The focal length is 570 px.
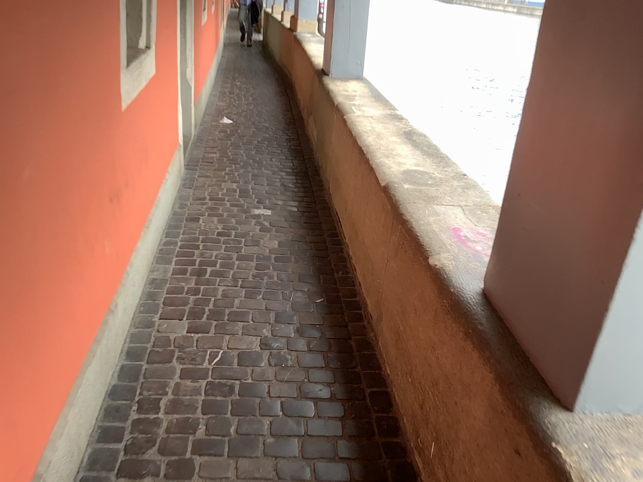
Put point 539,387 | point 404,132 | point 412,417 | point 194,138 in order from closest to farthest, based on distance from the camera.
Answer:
point 539,387
point 412,417
point 404,132
point 194,138

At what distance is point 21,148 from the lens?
3.66 feet

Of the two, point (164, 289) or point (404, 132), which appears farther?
point (404, 132)

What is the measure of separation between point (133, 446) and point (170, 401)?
220 millimetres

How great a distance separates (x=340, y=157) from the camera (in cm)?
348

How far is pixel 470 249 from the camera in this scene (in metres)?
1.77

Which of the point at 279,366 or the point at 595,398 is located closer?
the point at 595,398

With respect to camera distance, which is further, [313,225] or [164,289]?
[313,225]

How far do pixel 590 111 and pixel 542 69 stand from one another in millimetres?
208

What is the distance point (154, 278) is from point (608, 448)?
2.08 metres

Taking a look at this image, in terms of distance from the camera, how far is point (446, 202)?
7.10 feet

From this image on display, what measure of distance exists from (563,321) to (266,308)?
5.11ft

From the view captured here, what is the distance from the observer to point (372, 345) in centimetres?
230

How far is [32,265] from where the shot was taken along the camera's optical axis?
1.22m

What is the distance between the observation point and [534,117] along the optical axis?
1.25 meters

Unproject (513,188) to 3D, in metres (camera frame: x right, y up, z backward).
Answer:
(0.46, 0.13, -1.36)

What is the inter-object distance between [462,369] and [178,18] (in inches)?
112

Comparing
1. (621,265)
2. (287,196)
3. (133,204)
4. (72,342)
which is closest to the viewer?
(621,265)

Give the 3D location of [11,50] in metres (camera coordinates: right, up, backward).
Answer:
(-0.58, 0.36, -1.05)

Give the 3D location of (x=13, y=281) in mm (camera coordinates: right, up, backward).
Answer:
(-614, -81, -1118)

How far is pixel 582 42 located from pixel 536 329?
0.59 m

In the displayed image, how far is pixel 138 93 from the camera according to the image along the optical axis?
2.36 m

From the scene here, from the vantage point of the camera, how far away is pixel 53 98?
1.29 metres
